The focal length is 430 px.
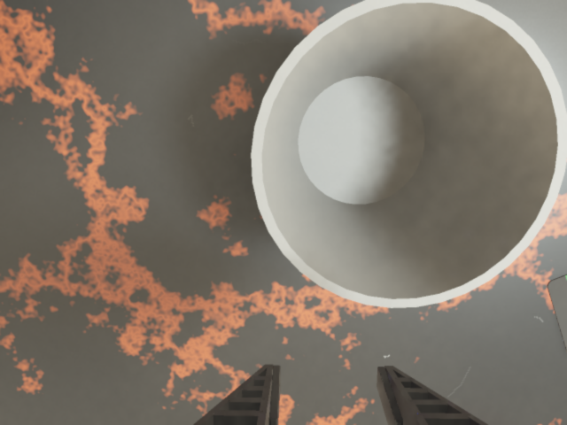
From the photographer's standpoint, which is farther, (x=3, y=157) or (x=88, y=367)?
(x=88, y=367)

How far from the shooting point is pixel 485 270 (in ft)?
0.432

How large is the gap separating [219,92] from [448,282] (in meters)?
0.125

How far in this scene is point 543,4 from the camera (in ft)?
0.581

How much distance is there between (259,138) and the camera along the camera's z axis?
121mm

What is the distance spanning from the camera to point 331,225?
171 millimetres

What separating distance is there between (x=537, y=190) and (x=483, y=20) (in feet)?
0.173

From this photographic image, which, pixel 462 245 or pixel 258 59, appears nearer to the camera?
pixel 462 245

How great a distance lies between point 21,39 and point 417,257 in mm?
190

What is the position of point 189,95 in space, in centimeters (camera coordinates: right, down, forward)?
(-4.3, -5.3, 19.2)

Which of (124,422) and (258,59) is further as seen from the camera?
(124,422)

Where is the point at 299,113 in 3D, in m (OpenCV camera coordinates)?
(0.006, -0.040, 0.174)

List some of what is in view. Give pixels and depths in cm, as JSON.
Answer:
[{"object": "cup", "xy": [409, 150], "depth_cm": 19.5}]

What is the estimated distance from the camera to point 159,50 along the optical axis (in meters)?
0.188

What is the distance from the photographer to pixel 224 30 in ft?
0.610

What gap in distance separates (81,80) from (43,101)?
0.79 inches

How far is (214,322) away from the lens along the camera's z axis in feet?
0.721

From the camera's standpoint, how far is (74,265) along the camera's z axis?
211mm
